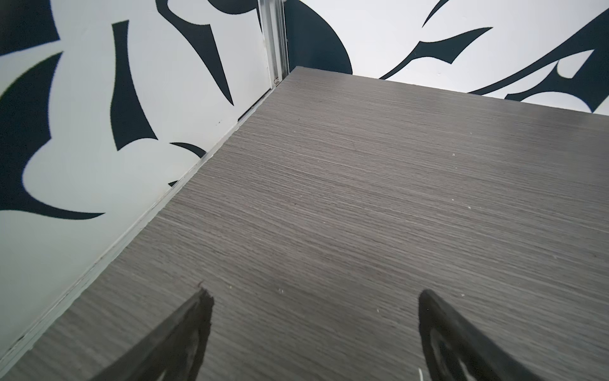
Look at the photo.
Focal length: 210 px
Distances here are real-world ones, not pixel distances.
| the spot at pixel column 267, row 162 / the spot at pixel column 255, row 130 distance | 66 millimetres |
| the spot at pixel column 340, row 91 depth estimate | 367 millimetres |
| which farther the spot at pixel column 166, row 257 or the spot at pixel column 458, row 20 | the spot at pixel column 458, row 20 |
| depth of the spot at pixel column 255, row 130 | 296 millimetres |
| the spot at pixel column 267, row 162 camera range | 255 millimetres |
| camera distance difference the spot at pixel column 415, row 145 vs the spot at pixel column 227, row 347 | 132 millimetres |
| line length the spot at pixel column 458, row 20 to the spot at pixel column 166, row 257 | 474 millimetres |
